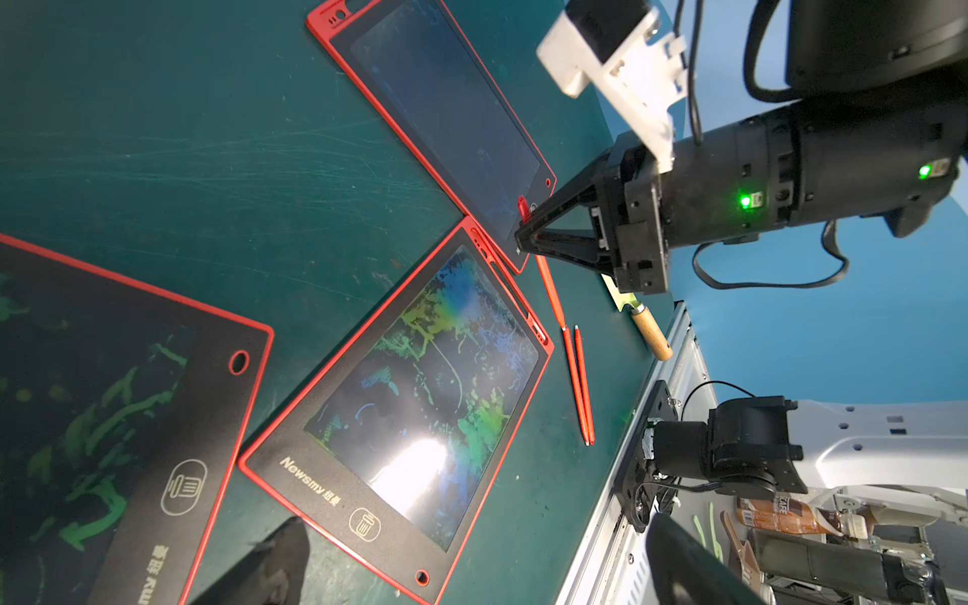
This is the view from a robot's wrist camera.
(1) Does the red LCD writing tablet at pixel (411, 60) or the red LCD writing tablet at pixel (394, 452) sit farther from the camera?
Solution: red LCD writing tablet at pixel (411, 60)
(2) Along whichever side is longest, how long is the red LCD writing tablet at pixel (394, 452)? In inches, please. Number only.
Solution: 8.5
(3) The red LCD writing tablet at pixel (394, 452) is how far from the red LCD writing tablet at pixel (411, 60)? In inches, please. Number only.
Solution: 10.4
